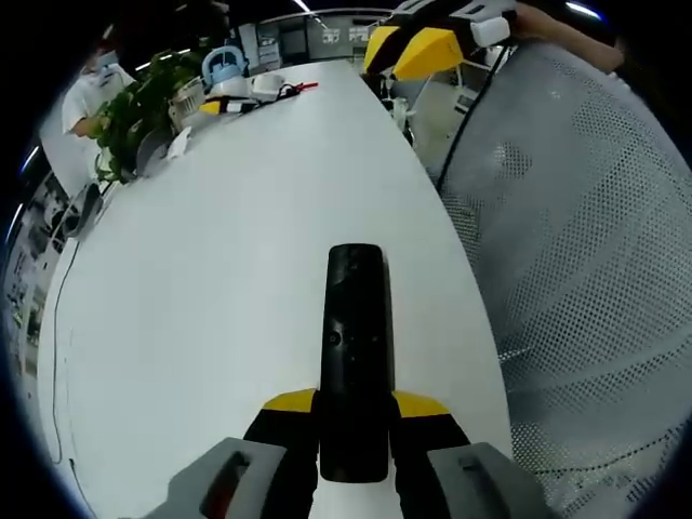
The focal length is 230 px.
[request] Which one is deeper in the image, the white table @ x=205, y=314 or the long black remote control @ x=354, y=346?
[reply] the white table
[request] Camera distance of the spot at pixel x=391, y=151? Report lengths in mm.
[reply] approximately 246 mm
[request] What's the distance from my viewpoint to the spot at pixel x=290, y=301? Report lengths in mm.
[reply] approximately 152 mm
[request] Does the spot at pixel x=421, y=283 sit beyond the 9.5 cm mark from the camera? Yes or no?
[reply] yes
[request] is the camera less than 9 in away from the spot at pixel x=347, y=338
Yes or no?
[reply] yes
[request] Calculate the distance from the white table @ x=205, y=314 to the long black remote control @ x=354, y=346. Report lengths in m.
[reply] approximately 0.12 m
